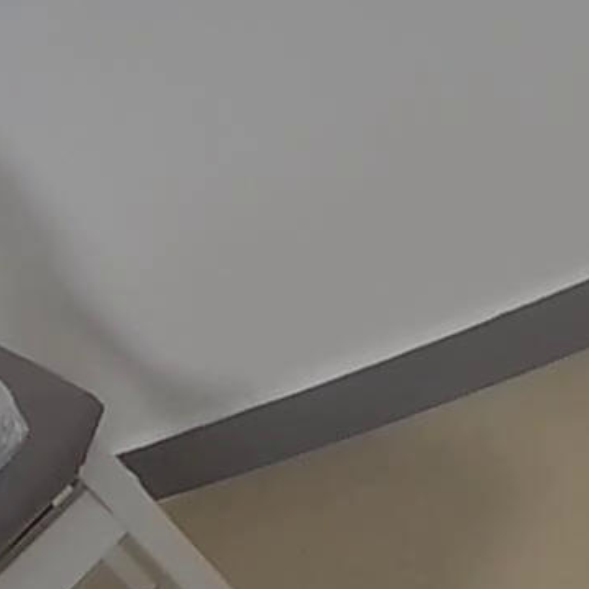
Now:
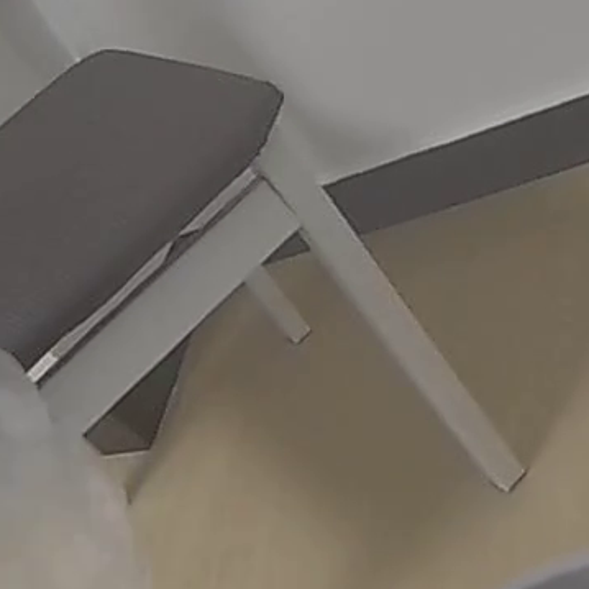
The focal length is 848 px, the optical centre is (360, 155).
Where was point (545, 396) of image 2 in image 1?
out of view
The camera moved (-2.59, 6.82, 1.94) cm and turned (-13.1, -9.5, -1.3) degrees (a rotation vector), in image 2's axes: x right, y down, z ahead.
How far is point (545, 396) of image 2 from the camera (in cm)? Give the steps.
Same point in image 1: out of view, so can't triangulate
Depth by eye ≈ 77.3 cm
